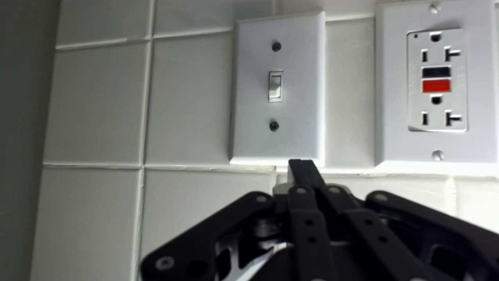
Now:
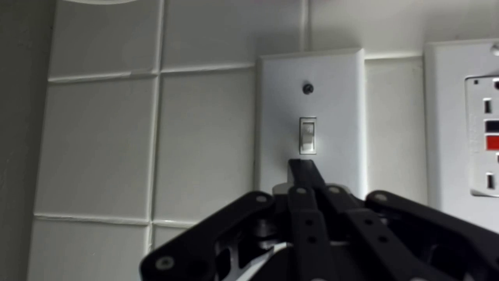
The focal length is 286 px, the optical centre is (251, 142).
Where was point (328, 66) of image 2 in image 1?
[294, 27]
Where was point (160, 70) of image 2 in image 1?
[152, 36]
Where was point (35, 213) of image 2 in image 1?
[44, 162]
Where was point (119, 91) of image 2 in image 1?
[117, 56]
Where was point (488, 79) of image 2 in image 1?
[425, 33]
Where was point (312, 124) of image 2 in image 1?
[280, 76]
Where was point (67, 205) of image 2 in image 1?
[71, 155]
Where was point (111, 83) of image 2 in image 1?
[110, 49]
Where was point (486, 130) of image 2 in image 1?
[423, 76]
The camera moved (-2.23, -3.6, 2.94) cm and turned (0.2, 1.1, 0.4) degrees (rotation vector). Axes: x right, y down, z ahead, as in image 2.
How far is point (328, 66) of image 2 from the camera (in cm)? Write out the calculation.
Same point in image 1: (294, 27)
Lens distortion: small
With the camera's turn undone = (294, 27) rotated by (-0.2, -1.1, -0.4) degrees = (288, 28)
Shift in x = 288 - 328 = -40 px
Pixels from centre = 288 - 251 = 37 px
Depth = (focal length * move right - pixels from centre * move ahead) / shift = (286 * (-2.23) - 37 * 2.94) / (-40) = (-637.78 - 108.78) / (-40) = -746.56 / (-40) = 18.7 cm
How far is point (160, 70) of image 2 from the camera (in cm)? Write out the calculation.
Same point in image 1: (152, 36)
Lens distortion: small
With the camera's turn undone = (152, 36) rotated by (-0.2, -1.1, -0.4) degrees = (145, 37)
Shift in y = 37 - 70 = -33 px
Pixels from centre = 37 - 142 = -105 px
Depth = (focal length * move down - pixels from centre * move ahead) / shift = (286 * (-3.6) - (-105) * 2.94) / (-33) = (-1029.6 - (-308.7)) / (-33) = -720.9 / (-33) = 21.8 cm
